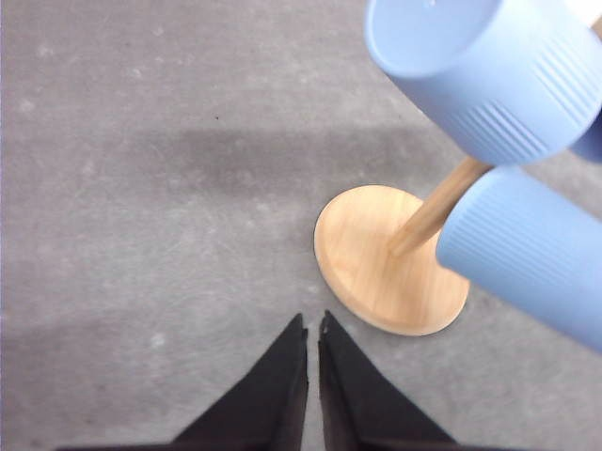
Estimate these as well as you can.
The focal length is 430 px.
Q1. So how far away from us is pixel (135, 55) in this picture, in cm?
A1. 44.5 centimetres

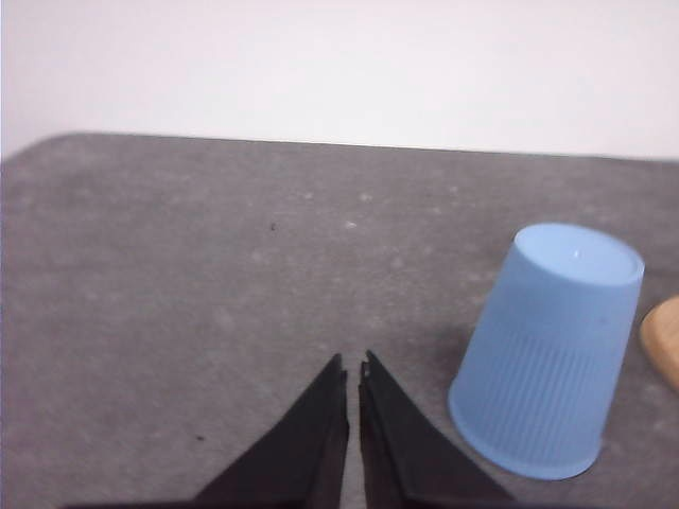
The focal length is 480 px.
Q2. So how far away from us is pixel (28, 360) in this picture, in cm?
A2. 29.8 centimetres

